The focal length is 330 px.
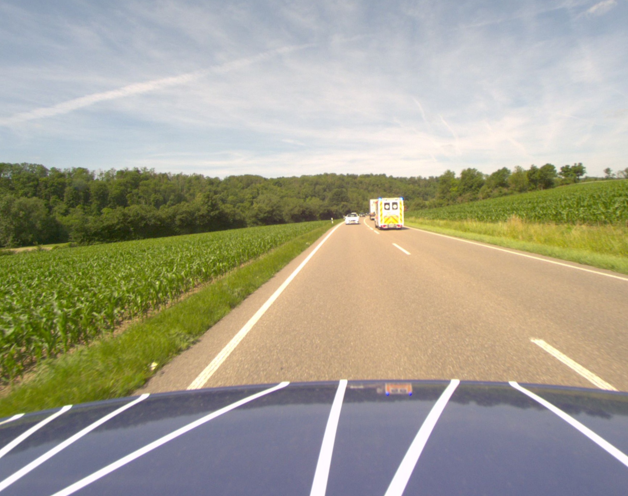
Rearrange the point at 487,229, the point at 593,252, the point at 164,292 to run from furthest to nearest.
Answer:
the point at 487,229 → the point at 593,252 → the point at 164,292

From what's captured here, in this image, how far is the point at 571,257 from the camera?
8.99 m

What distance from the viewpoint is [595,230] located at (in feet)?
42.5

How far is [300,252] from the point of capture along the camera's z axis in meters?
13.6

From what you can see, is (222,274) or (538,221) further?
(538,221)

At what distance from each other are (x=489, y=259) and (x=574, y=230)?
20.3ft

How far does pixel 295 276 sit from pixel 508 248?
876 centimetres

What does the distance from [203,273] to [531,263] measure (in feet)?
33.9

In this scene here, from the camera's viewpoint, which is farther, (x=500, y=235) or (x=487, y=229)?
(x=487, y=229)

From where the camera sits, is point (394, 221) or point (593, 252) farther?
point (394, 221)

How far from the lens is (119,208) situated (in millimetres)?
82684

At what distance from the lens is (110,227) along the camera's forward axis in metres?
81.5

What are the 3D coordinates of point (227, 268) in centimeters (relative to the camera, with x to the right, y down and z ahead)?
(-328, 75, 1345)

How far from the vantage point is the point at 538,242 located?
13223 millimetres

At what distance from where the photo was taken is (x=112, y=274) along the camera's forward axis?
1525 centimetres

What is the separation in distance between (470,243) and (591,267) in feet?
24.5

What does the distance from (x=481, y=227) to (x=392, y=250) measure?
1121 centimetres

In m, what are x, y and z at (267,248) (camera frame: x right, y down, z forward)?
(-2.58, -0.04, 19.65)

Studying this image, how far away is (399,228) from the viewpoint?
2973cm

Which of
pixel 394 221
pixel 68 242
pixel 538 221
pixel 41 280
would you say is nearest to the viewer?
pixel 41 280

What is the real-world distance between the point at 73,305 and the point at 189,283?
342 cm

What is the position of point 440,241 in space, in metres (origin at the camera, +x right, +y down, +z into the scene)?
(6.79, -0.37, 17.00)

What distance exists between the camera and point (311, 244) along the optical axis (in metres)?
17.3
